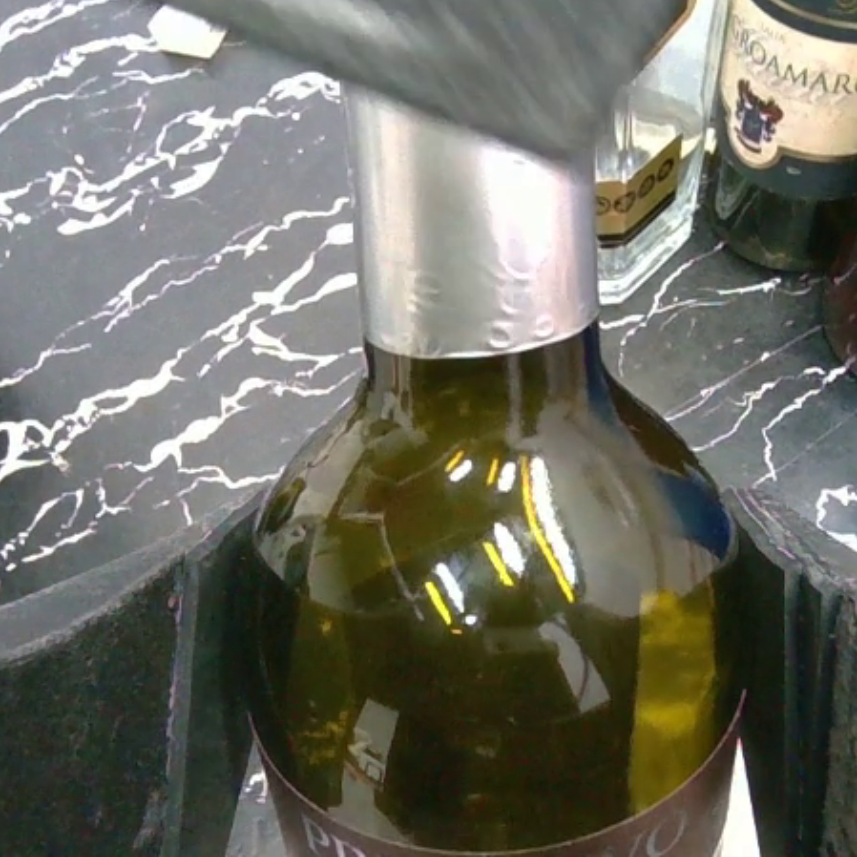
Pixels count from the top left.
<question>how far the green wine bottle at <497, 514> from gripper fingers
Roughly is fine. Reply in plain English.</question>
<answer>About 5 cm straight-line.</answer>
